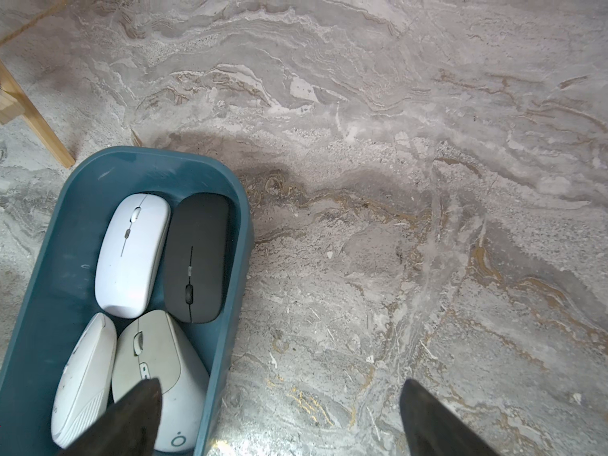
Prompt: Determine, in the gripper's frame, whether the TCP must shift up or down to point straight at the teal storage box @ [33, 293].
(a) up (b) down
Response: b

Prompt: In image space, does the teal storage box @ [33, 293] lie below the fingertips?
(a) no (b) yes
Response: a

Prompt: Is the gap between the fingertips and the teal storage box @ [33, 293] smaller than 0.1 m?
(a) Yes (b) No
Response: b

